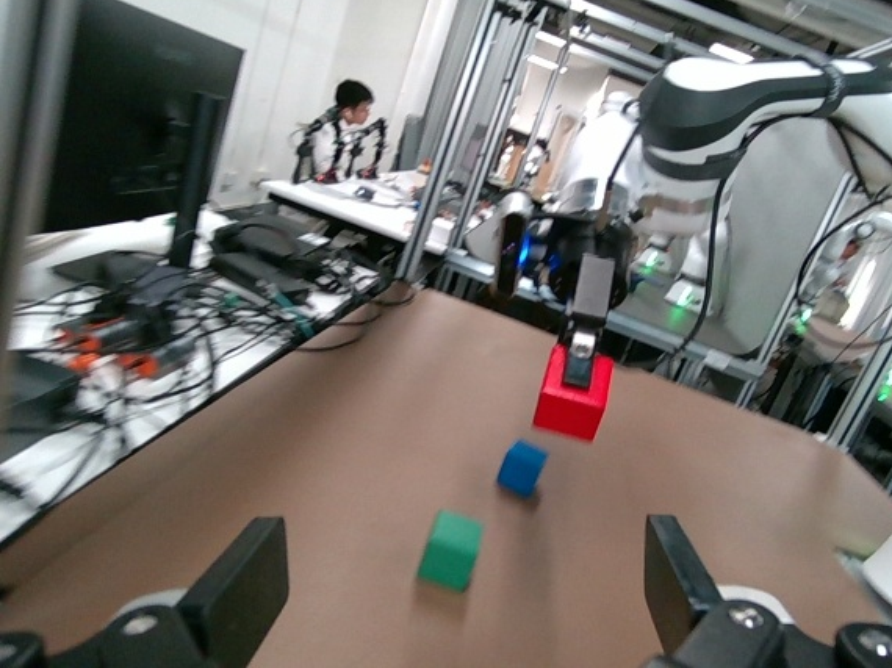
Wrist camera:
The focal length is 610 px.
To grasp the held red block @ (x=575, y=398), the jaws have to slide right.
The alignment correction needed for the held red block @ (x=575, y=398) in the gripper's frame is 7.3 cm to the right and 6.3 cm down.
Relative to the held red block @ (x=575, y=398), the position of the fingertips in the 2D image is lower.
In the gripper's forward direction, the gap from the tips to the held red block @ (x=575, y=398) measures 38.9 cm.
